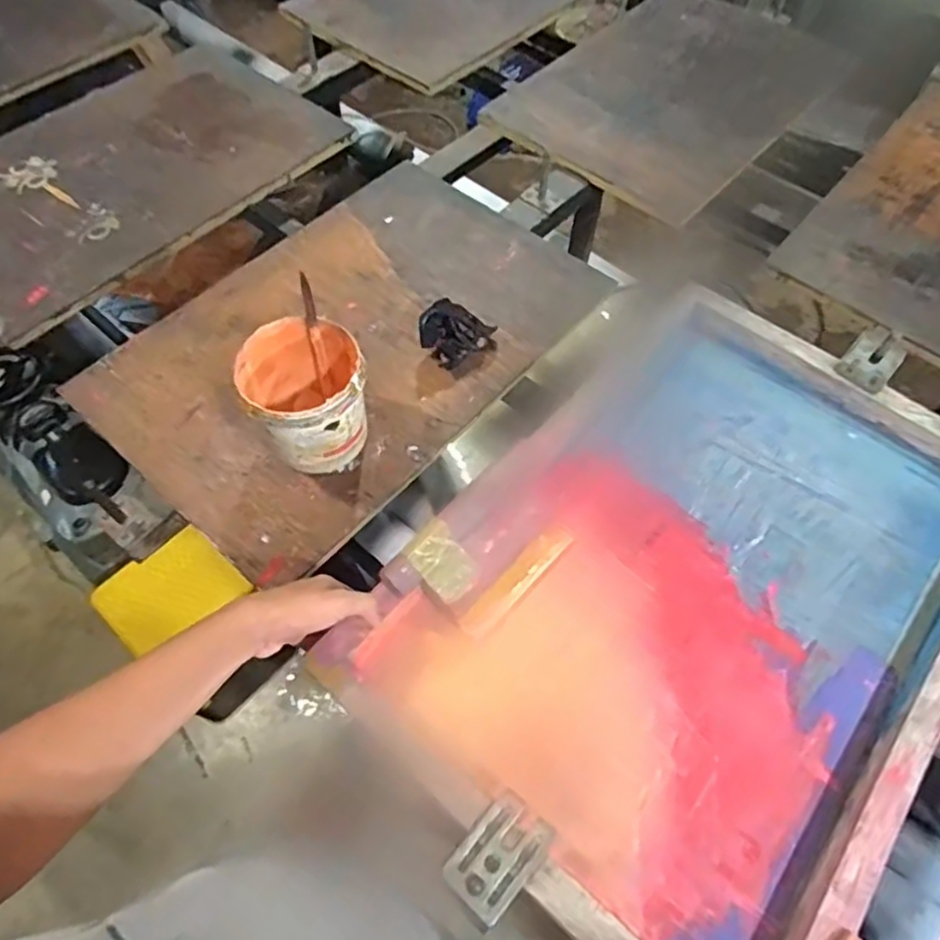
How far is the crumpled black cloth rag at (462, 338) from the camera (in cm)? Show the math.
Edges: (426, 308), (494, 350)
Physical size ≈ 9.7 cm
Size in pixels = √((494 - 426)² + (350 - 308)²) = 80 px
Focal length ≈ 660 px
Depth = focal length · physical size / size in pixels = 660 · 9.7 / 80 = 80.0 cm
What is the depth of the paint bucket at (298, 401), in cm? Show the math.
Edges: (299, 316), (299, 472)
Physical size ≈ 16.5 cm
Size in pixels = 472 - 316 = 156 px
Depth = focal length · physical size / size in pixels = 660 · 16.5 / 156 = 69.8 cm
